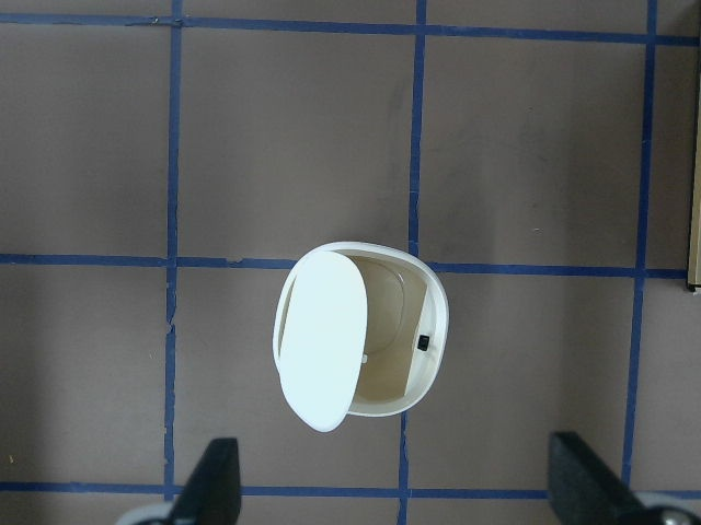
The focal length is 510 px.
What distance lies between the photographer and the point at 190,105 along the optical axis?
1.659 feet

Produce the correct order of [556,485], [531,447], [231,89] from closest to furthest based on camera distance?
[556,485]
[231,89]
[531,447]

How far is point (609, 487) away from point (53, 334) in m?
0.55

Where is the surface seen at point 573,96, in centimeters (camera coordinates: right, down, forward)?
(22.1, -16.6, 51.7)

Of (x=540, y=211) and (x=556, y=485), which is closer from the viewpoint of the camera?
(x=556, y=485)

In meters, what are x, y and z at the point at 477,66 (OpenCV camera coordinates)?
(0.121, -0.195, 0.512)

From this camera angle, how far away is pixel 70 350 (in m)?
0.52

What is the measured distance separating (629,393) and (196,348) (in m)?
0.46

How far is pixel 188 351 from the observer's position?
522mm

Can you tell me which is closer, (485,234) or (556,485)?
(556,485)

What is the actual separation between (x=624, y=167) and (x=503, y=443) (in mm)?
316

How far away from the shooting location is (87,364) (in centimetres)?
51.9

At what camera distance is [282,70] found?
0.51 meters

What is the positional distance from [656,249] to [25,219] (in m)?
0.65

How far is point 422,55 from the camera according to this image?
510 millimetres

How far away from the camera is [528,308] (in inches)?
20.85

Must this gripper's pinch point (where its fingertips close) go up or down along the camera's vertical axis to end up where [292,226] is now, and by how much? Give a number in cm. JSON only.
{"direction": "up", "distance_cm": 9.3}

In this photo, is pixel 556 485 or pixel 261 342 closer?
pixel 556 485

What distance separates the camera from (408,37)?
19.99 inches

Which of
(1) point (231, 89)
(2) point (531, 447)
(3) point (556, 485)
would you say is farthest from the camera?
(2) point (531, 447)

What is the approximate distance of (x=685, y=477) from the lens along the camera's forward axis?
54.6 centimetres

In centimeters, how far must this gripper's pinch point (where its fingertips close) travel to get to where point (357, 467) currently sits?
40.9

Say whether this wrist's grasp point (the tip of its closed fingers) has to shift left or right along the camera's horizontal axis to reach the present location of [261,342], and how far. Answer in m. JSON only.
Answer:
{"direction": "left", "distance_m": 0.110}

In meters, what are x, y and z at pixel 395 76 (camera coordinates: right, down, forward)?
(0.039, -0.185, 0.510)

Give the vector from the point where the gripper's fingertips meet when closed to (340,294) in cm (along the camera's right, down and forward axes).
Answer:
(-2.4, -3.2, 23.2)

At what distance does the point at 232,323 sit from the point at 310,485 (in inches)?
7.52

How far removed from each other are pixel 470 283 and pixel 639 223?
187mm
